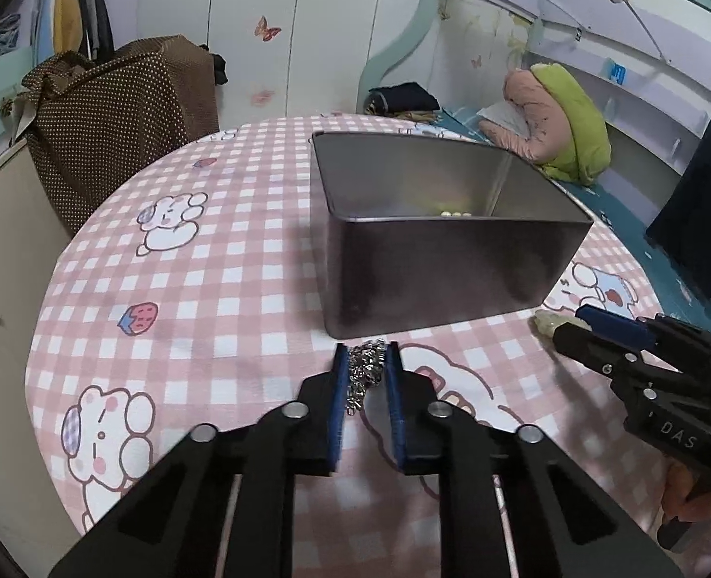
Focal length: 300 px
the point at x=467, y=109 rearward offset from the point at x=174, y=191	122.7 centimetres.
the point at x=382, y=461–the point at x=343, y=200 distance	15.2 centimetres.
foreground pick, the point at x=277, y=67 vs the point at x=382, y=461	The point at x=382, y=461.
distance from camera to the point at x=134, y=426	9.7 centimetres.
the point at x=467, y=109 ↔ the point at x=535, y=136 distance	55.8 centimetres.
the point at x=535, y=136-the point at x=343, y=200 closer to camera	The point at x=343, y=200.
